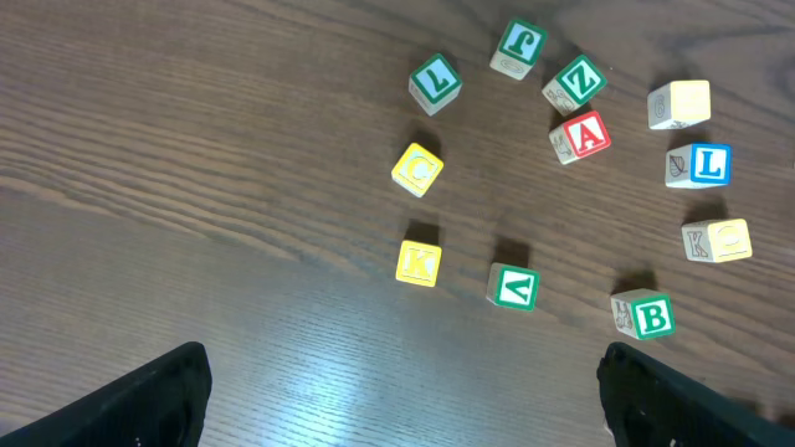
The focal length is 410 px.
Camera-to-yellow-faced cube @ 420,255 range? -> About 30.2cm.
how wide the yellow-faced cube @ 420,255 is? -> About 3.0cm.
